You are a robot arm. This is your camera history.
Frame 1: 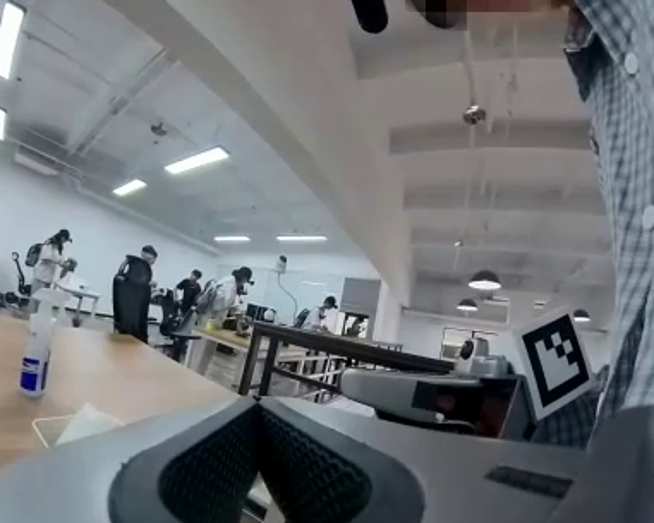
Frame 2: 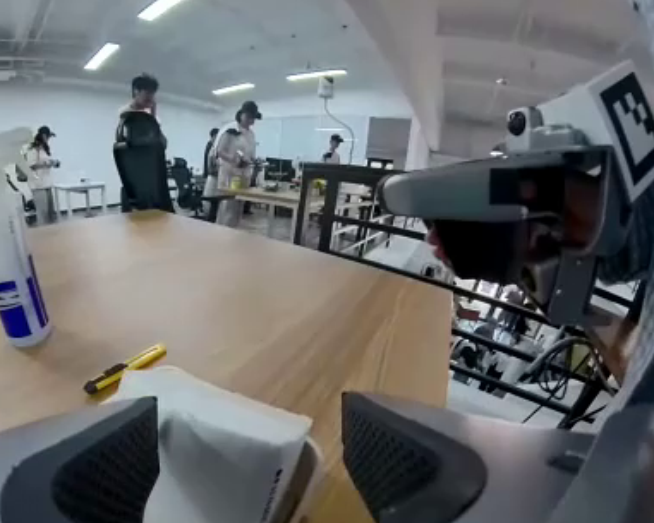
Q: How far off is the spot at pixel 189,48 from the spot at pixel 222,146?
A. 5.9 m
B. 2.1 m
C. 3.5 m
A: C.
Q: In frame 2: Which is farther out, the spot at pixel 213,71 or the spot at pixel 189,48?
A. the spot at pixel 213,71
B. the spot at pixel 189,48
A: A.
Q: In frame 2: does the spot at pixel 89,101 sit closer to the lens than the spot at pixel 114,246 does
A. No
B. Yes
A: A.
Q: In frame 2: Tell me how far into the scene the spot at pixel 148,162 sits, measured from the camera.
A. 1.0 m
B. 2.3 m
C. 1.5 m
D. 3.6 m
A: A.
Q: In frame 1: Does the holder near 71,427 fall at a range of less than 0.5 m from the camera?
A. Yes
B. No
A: A.
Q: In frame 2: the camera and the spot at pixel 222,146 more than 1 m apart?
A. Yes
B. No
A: A.
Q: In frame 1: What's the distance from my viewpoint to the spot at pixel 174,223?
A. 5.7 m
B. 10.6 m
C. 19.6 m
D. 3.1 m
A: A.
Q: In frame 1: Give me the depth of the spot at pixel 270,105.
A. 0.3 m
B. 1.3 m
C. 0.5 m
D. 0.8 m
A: B.
